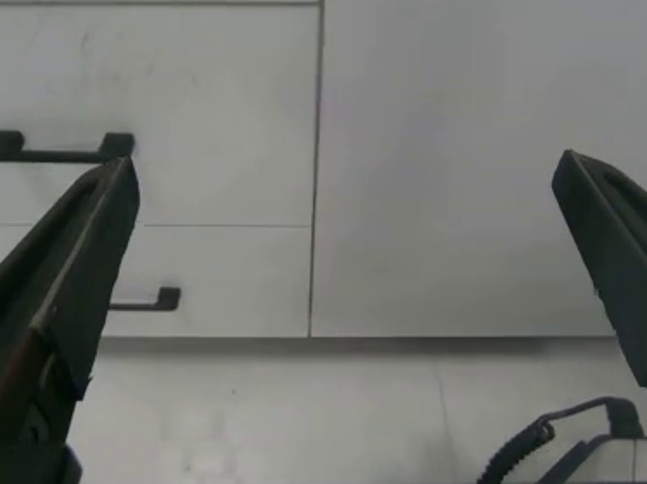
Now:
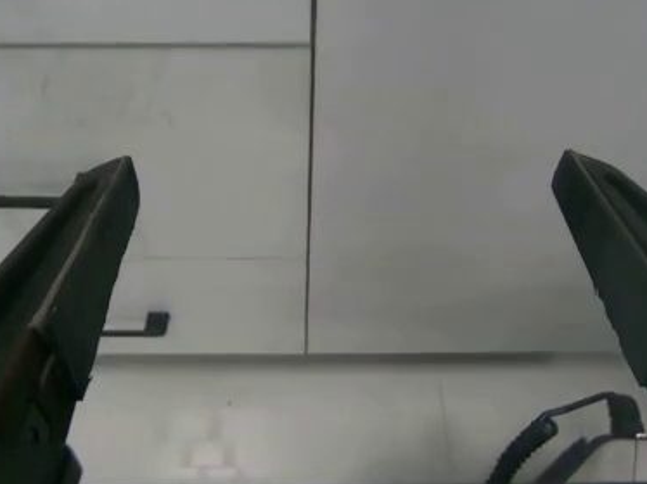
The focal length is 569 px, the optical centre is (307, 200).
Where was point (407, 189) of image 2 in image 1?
[406, 154]
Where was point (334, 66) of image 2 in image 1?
[340, 27]
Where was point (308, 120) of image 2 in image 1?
[316, 81]
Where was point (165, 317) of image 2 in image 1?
[176, 292]
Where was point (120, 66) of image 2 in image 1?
[149, 26]
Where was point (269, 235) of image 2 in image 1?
[277, 203]
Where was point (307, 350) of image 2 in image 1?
[310, 333]
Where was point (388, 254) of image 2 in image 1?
[389, 225]
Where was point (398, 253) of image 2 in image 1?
[399, 224]
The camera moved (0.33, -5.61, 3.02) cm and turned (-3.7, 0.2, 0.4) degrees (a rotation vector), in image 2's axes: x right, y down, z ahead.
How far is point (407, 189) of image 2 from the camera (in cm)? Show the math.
In image 1: (406, 154)
Lens distortion: small
With the camera's turn undone = (406, 154) rotated by (3.7, -0.2, -0.4) degrees = (404, 116)
Parallax in y = 116 - 189 = -73 px
Pixels from centre = 116 - 200 = -84 px
Depth = (focal length * move down - pixels from centre * move ahead) / parallax = (569 * (-5.61) - (-84) * 3.02) / (-73) = (-3192.09 - (-253.68)) / (-73) = -2938.41 / (-73) = 40.3 cm
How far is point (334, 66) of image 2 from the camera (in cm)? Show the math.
In image 1: (340, 27)
Lens distortion: small
With the camera's turn undone = (340, 27) rotated by (3.7, -0.2, -0.4) degrees = (337, -14)
Parallax in y = -14 - 66 = -80 px
Pixels from centre = -14 - 200 = -214 px
Depth = (focal length * move down - pixels from centre * move ahead) / parallax = (569 * (-5.61) - (-214) * 3.02) / (-80) = (-3192.09 - (-646.28)) / (-80) = -2545.81 / (-80) = 31.8 cm
